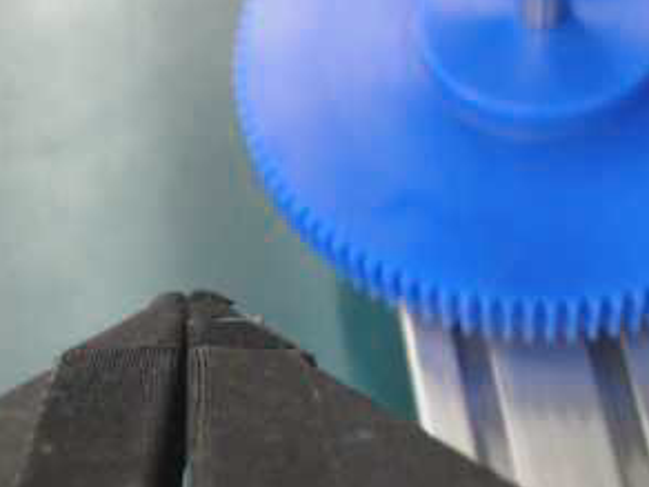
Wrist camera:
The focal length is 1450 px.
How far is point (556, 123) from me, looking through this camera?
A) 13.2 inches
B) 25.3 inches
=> A
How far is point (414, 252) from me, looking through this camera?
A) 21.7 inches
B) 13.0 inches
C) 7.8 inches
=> B
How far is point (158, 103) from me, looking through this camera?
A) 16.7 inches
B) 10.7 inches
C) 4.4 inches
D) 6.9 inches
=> A
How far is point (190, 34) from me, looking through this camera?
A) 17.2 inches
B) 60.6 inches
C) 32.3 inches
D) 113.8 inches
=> A
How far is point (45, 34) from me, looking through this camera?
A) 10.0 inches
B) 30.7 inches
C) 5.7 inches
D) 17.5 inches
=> D
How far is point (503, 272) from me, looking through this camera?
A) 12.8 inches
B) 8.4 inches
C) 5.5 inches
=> A
